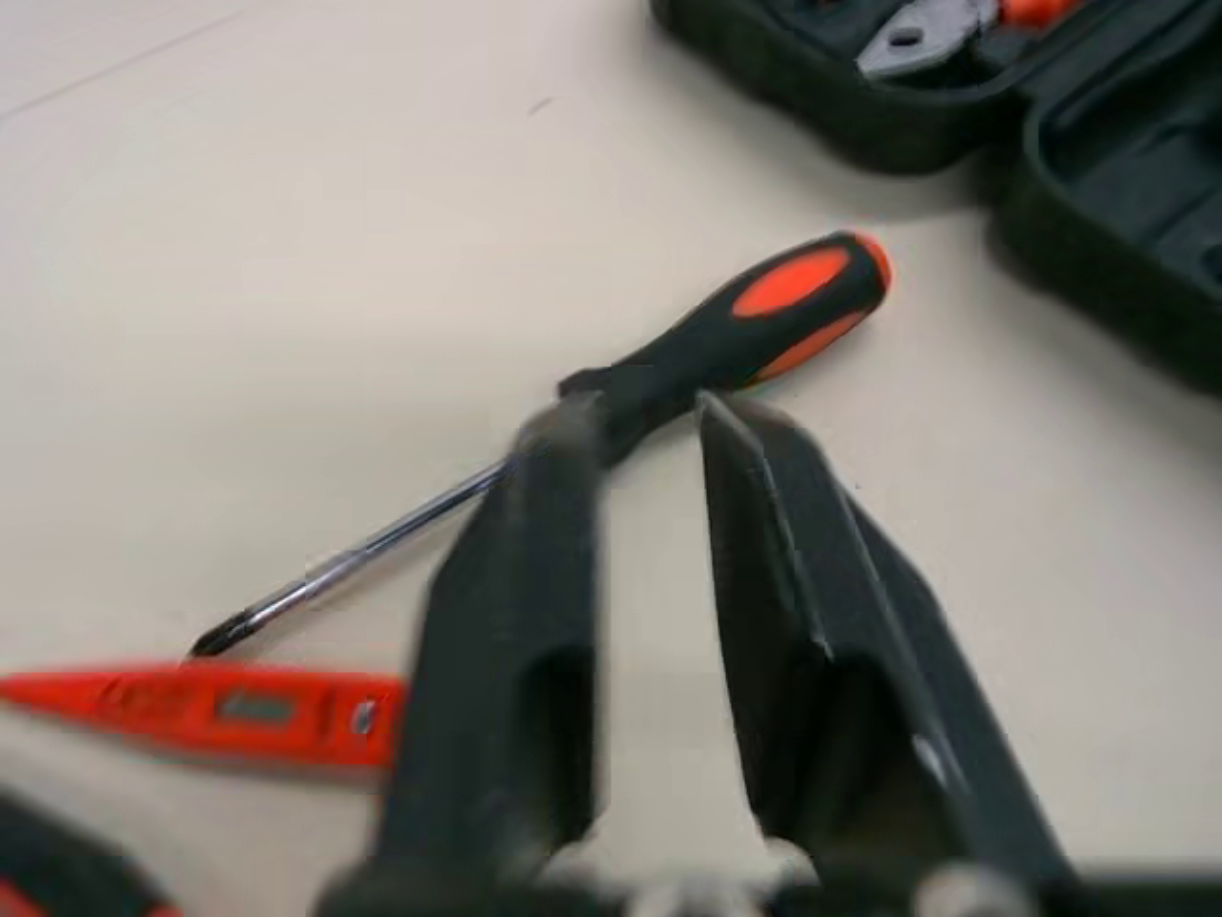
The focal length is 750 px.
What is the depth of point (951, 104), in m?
0.210
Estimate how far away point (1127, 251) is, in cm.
18.4
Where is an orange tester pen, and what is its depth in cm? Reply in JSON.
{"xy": [210, 705], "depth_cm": 15.9}
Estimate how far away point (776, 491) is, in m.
0.067
